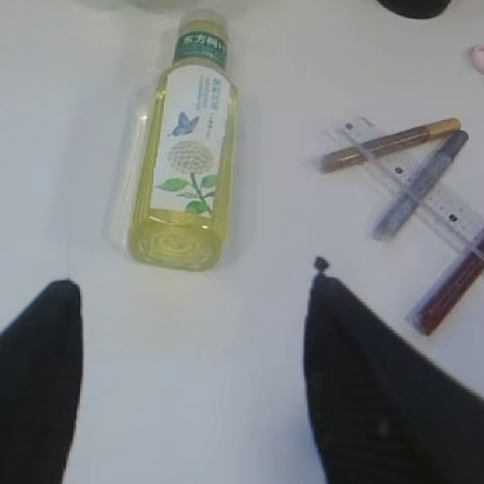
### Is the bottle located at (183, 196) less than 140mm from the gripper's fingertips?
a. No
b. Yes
a

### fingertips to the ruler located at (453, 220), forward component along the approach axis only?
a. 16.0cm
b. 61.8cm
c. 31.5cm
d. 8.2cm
c

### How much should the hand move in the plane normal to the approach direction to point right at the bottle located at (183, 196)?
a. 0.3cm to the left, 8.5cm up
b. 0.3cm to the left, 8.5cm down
b

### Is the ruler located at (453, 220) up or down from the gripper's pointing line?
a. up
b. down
b

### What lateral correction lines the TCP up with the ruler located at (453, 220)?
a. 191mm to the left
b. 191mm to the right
b

